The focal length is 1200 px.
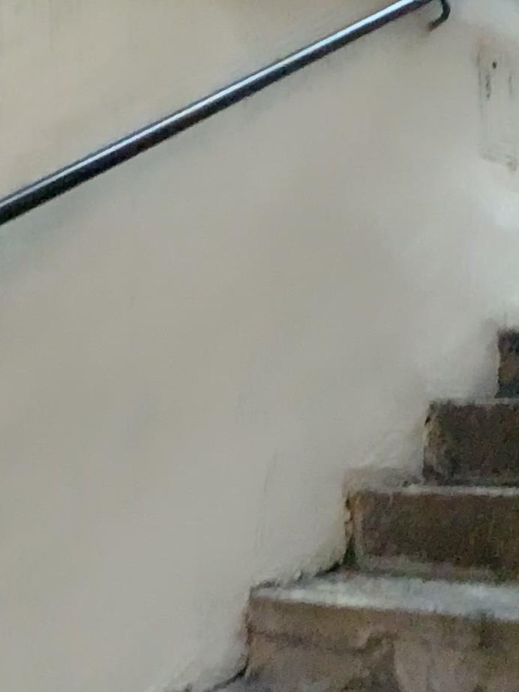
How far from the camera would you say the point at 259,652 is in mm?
2071

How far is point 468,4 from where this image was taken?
295cm

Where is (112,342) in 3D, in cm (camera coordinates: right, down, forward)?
(-24, -1, 195)

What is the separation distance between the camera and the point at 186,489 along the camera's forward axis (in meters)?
2.04

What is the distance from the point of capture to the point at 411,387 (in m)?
2.59

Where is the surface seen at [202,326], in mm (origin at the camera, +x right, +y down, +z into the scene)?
(-100, -36, 2119)

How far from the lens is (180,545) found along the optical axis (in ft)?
6.62

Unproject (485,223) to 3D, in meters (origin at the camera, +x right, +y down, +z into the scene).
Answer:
(0.54, -0.29, 2.91)

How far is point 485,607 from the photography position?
73.6 inches

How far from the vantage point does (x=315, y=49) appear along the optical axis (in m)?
2.45

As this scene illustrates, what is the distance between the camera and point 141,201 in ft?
6.68

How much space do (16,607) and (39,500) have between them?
0.53 feet

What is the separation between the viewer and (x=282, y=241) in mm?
2307
